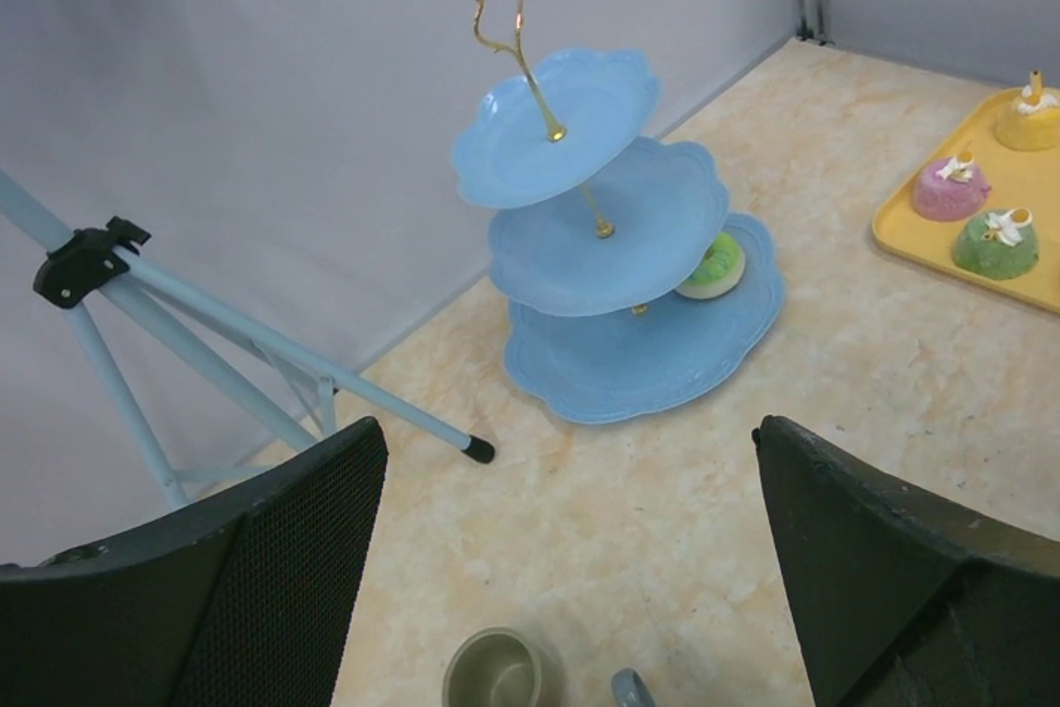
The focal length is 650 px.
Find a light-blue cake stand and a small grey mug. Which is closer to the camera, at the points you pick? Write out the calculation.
Light-blue cake stand: at (629, 245), depth ≈ 50.4 cm
Small grey mug: at (495, 674), depth ≈ 42.9 cm
Depths: 42.9 < 50.4
Answer: small grey mug
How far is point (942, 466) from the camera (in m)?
0.421
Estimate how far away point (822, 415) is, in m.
0.474
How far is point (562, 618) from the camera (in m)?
0.452
